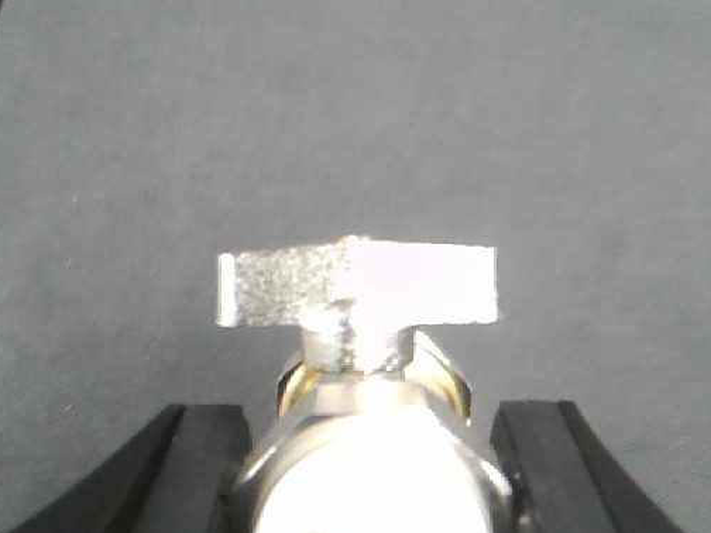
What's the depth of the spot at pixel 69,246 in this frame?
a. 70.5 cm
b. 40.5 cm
b

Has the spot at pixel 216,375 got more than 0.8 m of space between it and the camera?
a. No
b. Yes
a

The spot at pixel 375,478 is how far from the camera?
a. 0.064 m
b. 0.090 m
b

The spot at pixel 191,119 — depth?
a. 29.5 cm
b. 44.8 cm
b

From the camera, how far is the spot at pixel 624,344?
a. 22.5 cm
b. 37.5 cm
b

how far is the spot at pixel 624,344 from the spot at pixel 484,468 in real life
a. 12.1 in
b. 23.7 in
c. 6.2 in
a

